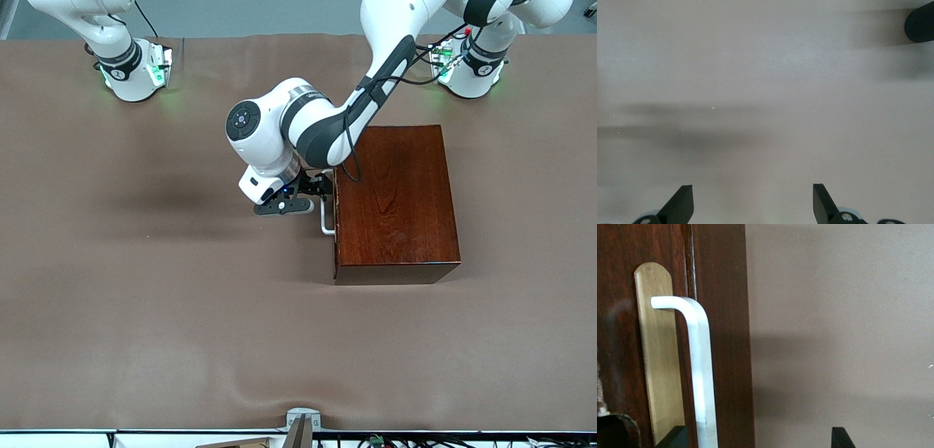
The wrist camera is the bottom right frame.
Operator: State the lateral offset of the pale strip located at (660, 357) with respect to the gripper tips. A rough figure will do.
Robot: 6 cm to the left
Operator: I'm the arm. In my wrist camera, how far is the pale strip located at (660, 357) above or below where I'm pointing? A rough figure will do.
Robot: 6 cm up
